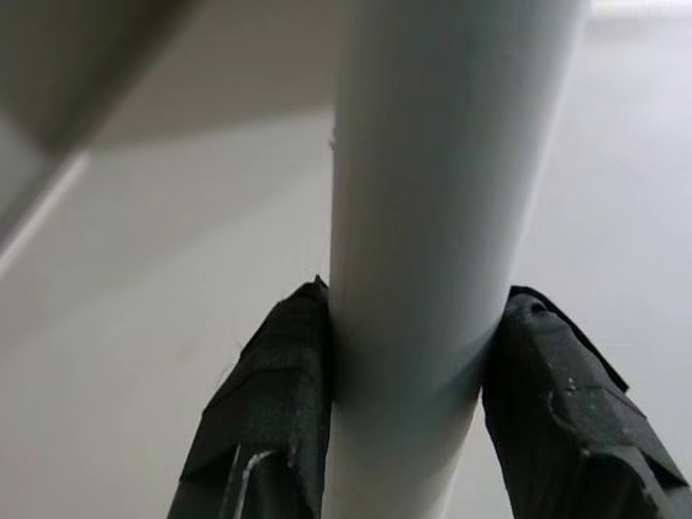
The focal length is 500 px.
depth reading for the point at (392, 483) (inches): 4
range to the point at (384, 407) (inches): 3
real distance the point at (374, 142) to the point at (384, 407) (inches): 2
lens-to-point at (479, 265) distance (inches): 3
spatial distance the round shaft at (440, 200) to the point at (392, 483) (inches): 2
